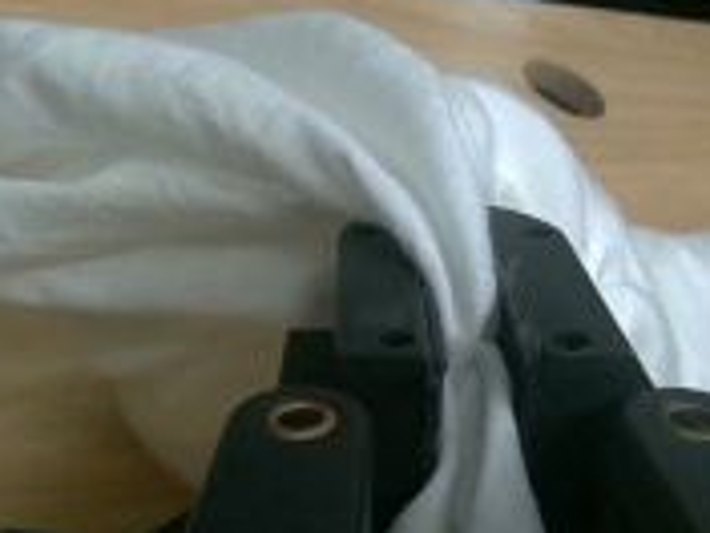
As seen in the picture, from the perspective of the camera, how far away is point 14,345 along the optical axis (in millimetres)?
244

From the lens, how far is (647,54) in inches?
21.55

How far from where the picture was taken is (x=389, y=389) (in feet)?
0.265

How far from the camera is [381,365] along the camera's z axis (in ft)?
0.263

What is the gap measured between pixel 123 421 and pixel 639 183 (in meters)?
0.293

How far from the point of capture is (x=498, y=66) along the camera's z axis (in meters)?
0.463

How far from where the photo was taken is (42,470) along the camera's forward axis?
0.730ft

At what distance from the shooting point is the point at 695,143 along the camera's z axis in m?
0.487

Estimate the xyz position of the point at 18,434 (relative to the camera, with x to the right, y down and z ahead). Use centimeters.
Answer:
(-8.7, 4.3, 22.7)

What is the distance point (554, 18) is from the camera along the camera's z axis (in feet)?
1.754

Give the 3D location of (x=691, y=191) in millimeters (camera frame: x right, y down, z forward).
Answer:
(173, -38, 447)

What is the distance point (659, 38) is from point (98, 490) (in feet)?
1.592
